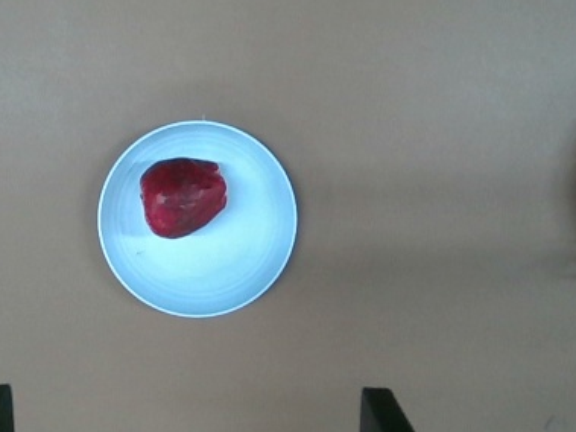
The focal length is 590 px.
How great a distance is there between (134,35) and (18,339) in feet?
1.117

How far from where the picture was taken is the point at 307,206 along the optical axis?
62.7 centimetres

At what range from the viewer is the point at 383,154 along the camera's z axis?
0.631 metres

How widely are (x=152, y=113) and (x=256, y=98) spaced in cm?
10.7

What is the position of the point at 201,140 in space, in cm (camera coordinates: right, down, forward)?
(-8.9, -7.6, 59.0)

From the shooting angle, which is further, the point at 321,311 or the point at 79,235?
the point at 321,311

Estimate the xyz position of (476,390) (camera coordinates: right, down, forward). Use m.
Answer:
(0.205, 0.191, 0.676)

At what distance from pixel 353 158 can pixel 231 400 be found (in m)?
0.291

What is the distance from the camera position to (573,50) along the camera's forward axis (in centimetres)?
64.6

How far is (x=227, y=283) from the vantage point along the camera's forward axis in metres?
0.613

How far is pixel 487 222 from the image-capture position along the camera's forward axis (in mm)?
658

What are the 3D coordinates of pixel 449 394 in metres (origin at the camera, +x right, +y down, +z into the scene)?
(0.175, 0.196, 0.673)

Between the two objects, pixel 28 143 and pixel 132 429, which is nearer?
pixel 28 143

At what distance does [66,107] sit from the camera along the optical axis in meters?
0.573

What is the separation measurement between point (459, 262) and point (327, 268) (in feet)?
0.472

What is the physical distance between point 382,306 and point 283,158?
0.193m

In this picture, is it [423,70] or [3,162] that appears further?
[423,70]

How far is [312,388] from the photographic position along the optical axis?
2.143 feet

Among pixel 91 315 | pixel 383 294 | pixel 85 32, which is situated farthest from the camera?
pixel 383 294

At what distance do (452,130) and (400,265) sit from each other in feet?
0.502

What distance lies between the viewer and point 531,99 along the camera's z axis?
0.646 m

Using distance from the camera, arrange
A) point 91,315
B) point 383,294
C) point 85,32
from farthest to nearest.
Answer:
1. point 383,294
2. point 91,315
3. point 85,32

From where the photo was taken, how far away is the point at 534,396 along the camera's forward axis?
68.5 cm
